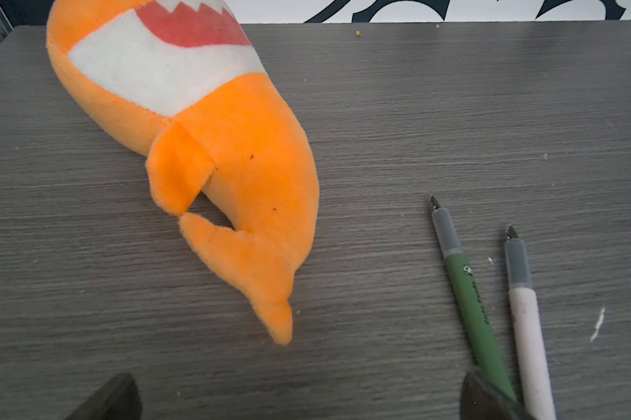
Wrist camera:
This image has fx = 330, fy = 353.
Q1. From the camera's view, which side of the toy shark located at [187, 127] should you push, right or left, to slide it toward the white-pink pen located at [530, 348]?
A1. left

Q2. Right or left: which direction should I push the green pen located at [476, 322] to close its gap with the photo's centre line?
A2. left

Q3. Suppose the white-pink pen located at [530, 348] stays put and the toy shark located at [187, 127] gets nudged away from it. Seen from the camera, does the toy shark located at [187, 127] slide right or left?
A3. left

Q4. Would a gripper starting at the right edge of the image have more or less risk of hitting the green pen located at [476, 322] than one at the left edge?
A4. more

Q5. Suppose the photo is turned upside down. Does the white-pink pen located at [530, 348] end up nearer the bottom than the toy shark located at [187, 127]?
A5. no

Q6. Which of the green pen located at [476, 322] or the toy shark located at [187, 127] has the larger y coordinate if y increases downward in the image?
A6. the green pen

